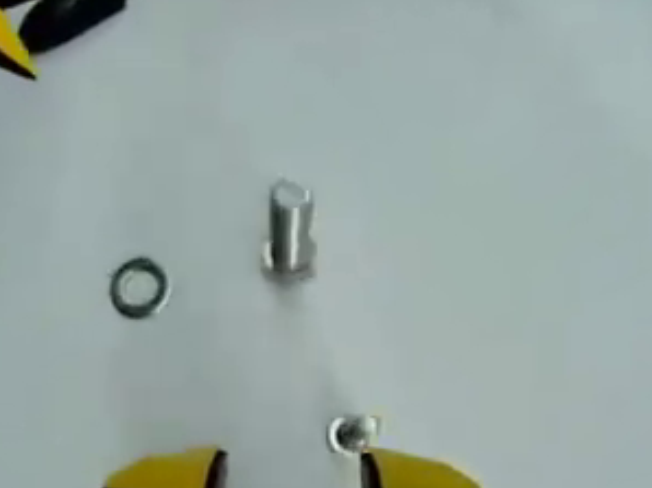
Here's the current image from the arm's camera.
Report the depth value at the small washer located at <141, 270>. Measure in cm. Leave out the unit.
25.2
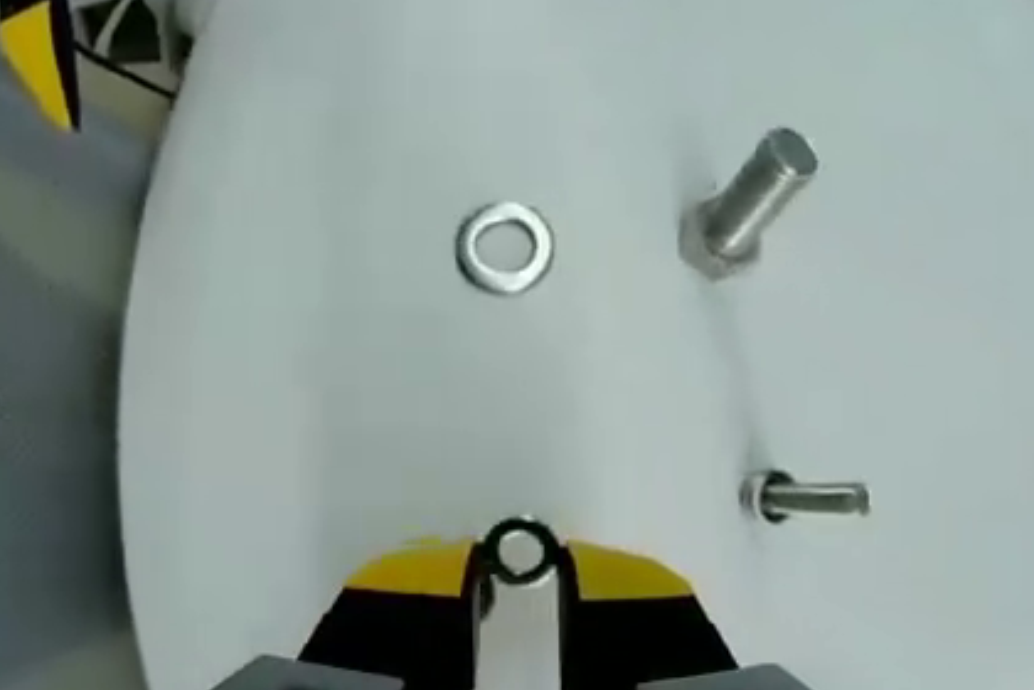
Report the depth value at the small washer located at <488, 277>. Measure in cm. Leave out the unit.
18.4
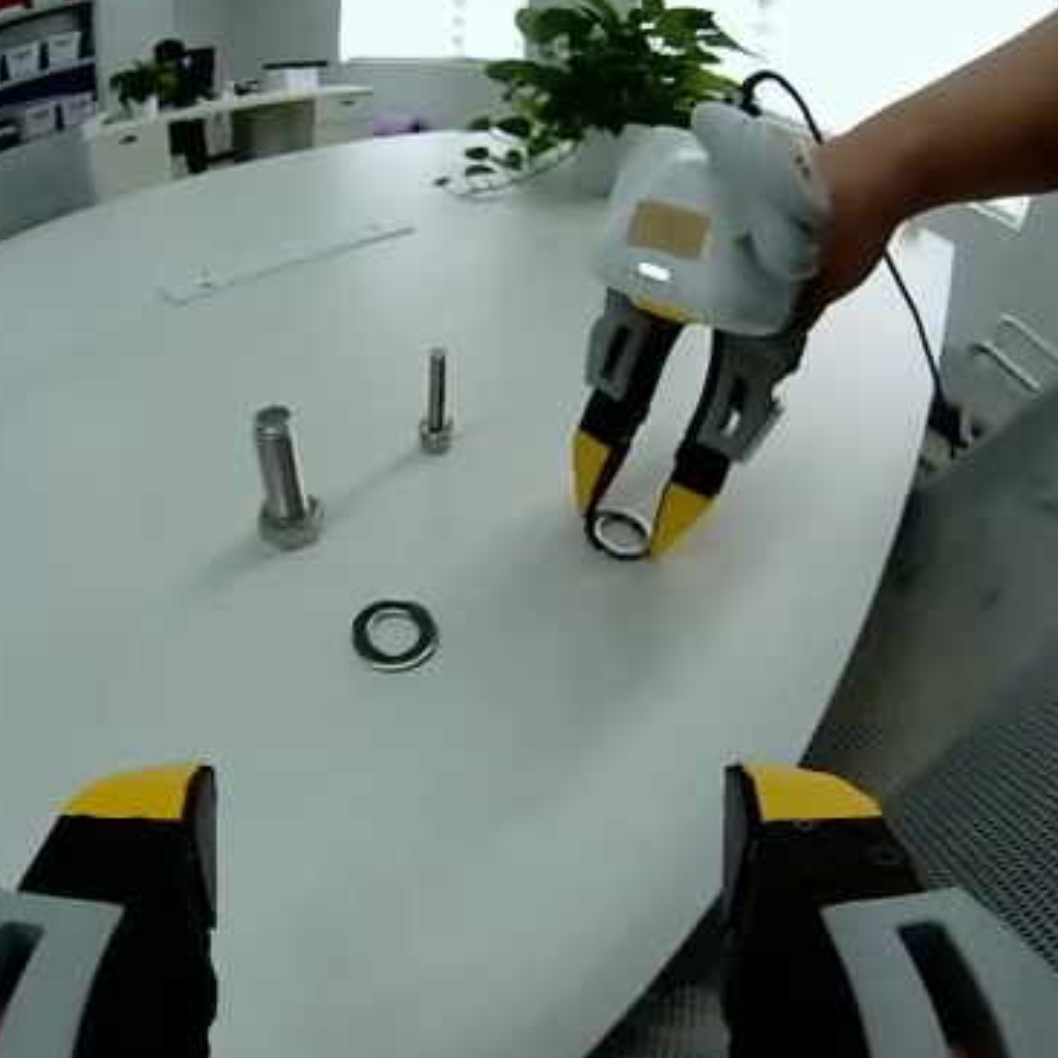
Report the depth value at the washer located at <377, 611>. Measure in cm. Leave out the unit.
25.7
